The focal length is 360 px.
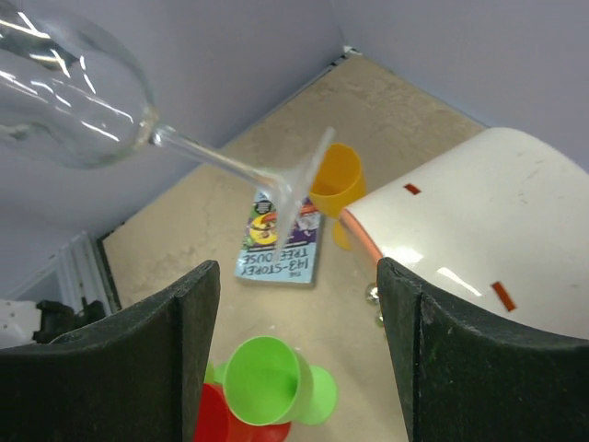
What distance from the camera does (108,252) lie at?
0.77 meters

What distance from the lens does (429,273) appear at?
0.875ft

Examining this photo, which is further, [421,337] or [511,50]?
[511,50]

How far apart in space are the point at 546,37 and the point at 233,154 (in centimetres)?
56.9

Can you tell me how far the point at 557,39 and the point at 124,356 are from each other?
55.0cm

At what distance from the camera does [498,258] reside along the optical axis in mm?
260

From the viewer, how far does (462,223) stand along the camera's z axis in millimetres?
278

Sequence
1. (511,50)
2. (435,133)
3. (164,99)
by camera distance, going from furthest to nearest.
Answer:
(164,99)
(435,133)
(511,50)

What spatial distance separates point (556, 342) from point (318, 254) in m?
0.53

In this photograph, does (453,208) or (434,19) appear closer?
(453,208)

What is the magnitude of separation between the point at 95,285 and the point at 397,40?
762 millimetres

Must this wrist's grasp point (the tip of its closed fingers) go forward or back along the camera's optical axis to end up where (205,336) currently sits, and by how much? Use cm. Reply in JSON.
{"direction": "back", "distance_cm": 2.4}

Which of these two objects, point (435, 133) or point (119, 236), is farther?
point (119, 236)

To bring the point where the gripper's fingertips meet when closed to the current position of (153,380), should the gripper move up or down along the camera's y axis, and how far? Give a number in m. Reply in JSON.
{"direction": "down", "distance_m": 0.019}

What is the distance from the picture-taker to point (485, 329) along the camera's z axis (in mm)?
77

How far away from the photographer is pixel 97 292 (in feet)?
2.34

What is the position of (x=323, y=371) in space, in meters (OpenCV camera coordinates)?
(0.032, 0.203, 0.502)

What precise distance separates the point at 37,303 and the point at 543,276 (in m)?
0.64

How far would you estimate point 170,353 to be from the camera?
0.09 meters

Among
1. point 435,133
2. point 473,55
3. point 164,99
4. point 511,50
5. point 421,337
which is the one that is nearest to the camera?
point 421,337

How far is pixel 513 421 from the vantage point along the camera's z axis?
60mm

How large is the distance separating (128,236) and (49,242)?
0.18 m

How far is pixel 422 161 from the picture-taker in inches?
24.26

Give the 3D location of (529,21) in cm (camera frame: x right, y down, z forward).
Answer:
(28.2, -25.2, 44.0)

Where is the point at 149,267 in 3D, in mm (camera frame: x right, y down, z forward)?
(-296, 81, 704)

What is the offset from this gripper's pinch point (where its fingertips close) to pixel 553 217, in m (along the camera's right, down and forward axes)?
(0.186, -0.022, 0.111)

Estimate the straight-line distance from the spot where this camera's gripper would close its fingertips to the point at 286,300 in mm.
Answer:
437
